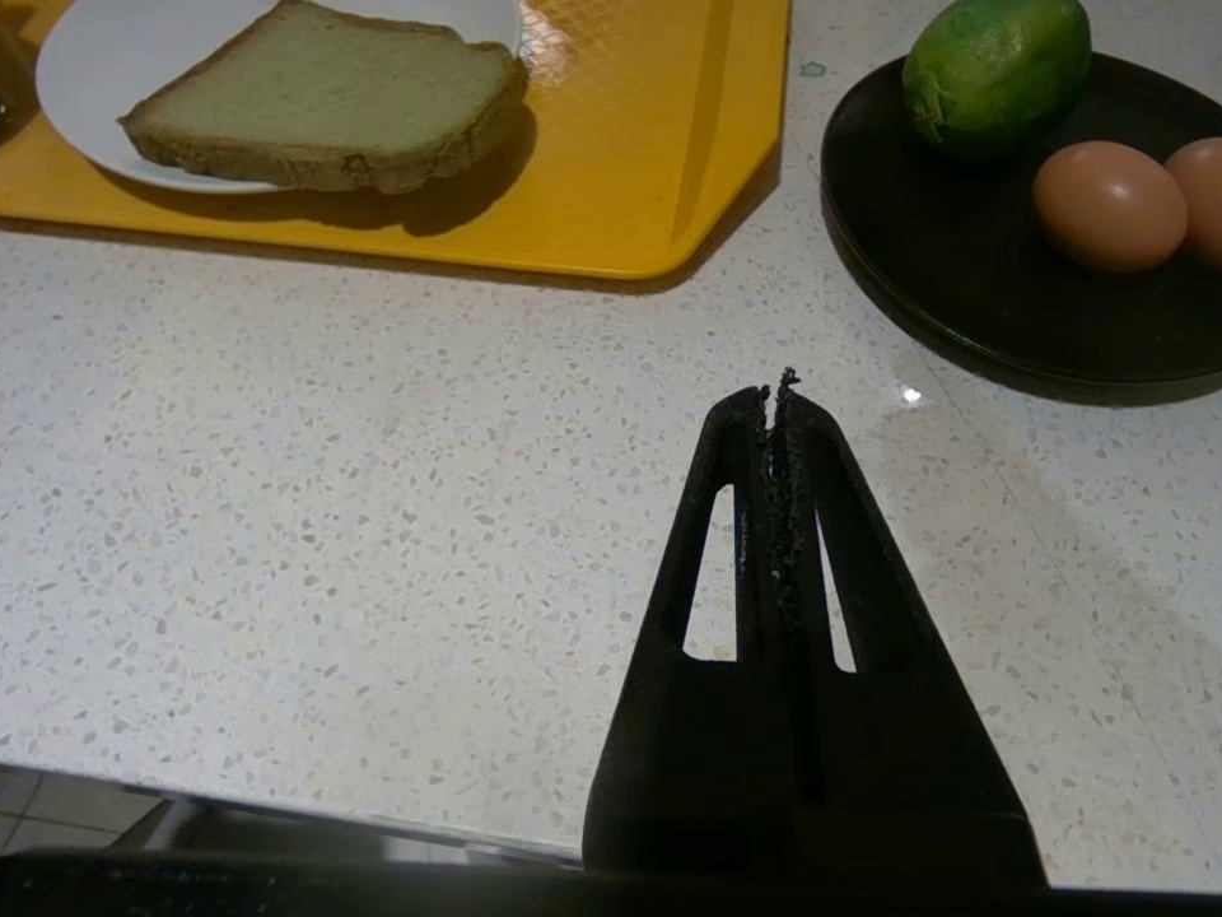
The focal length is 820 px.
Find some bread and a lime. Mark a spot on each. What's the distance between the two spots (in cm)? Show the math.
Bread: pixel (336, 103), depth ≈ 32.3 cm
Lime: pixel (998, 61), depth ≈ 30.7 cm
Gap in the image plane ≈ 25.6 cm
Depth gap = 32.3 - 30.7 = 1.6 cm
Straight-line distance = √(gap in the image plane² + depth gap²) = √(25.6² + 1.6²) = 25.6 cm
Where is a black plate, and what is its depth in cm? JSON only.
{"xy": [959, 269], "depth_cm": 31.0}
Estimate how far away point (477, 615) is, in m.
0.24
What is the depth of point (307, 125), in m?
0.31
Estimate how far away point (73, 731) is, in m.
0.23
